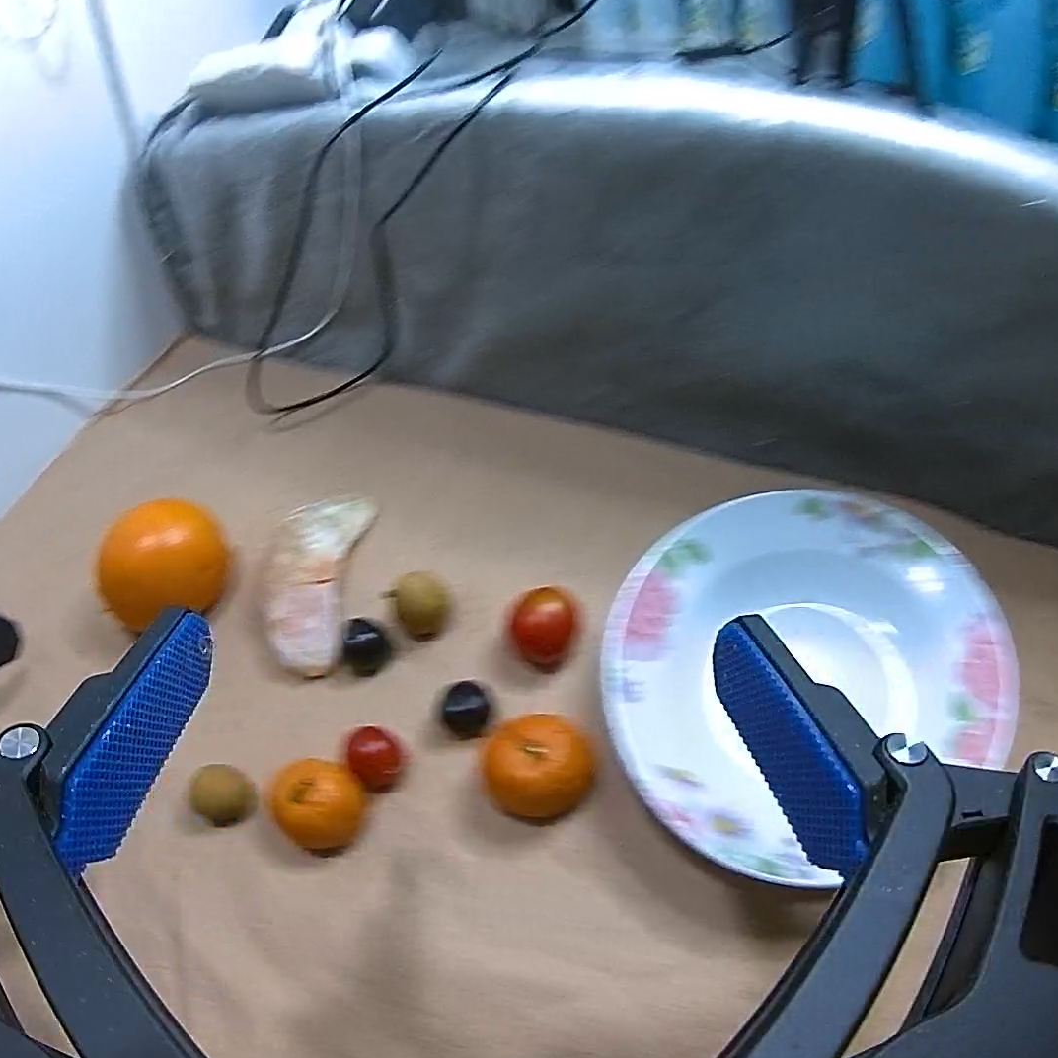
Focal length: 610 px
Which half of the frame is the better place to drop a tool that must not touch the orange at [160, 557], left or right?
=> Right.
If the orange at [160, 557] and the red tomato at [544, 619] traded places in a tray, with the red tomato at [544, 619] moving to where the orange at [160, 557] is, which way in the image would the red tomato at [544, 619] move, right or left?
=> Left.
